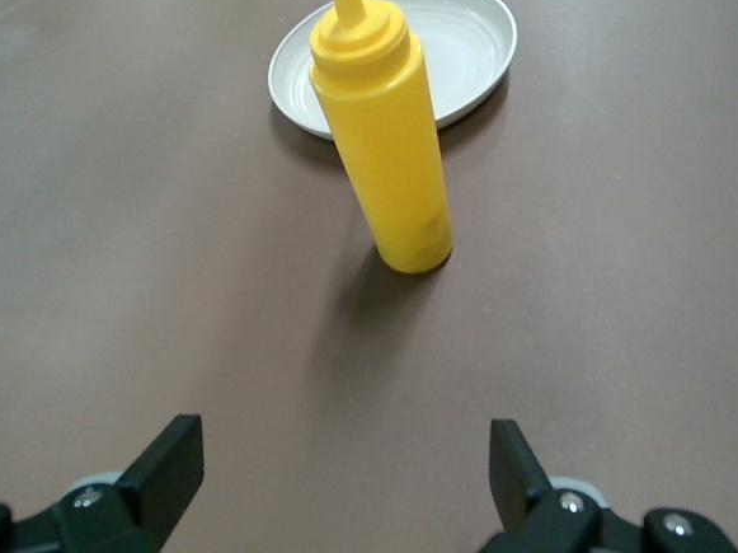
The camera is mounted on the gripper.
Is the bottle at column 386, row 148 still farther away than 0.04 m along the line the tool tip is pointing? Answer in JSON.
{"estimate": true}
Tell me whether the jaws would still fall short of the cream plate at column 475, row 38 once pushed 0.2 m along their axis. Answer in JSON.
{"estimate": true}
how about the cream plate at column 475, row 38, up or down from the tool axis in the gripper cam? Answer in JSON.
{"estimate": "up"}
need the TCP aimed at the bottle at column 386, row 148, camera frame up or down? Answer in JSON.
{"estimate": "up"}
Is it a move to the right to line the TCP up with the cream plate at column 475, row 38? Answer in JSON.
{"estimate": true}
